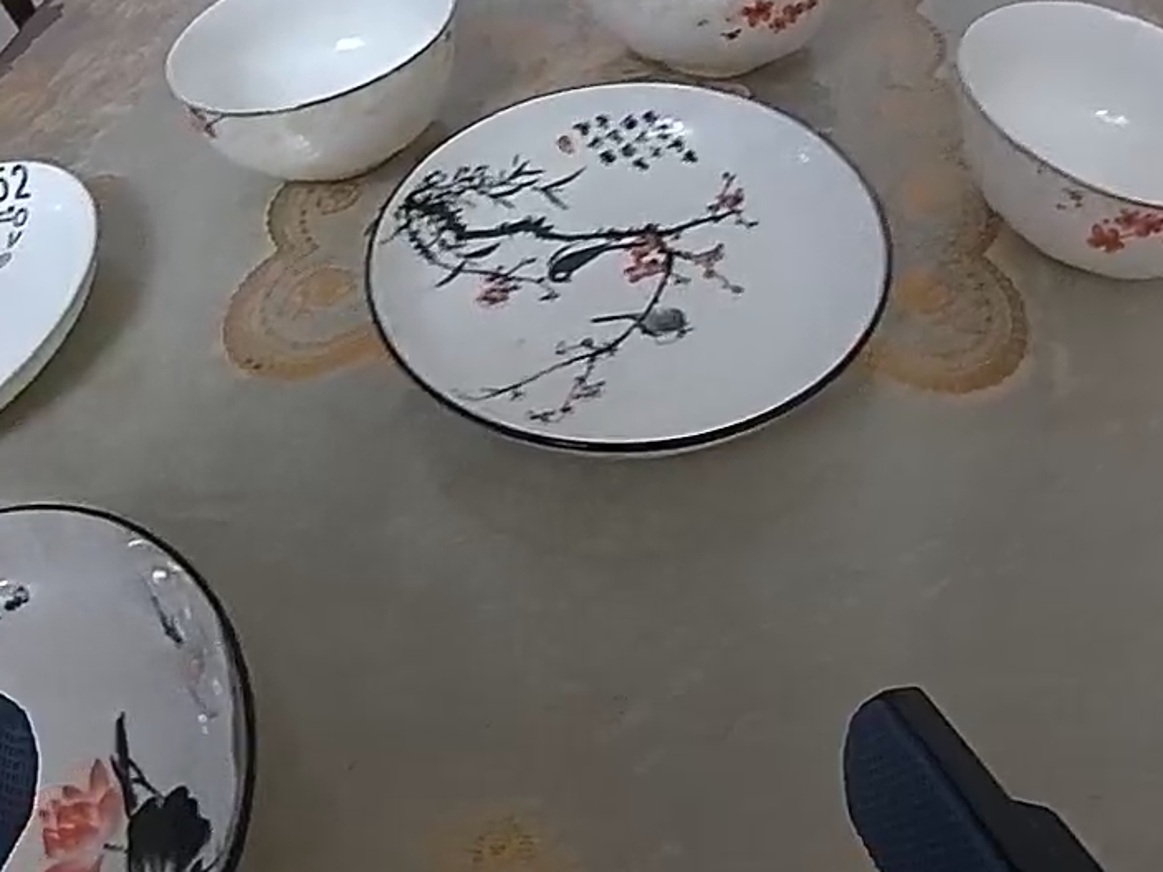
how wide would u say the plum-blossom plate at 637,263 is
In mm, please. Maybe 178 mm.
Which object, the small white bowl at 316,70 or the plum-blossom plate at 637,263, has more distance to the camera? Probably the small white bowl.
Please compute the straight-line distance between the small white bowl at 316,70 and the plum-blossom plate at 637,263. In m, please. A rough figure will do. I'd say 0.19 m.
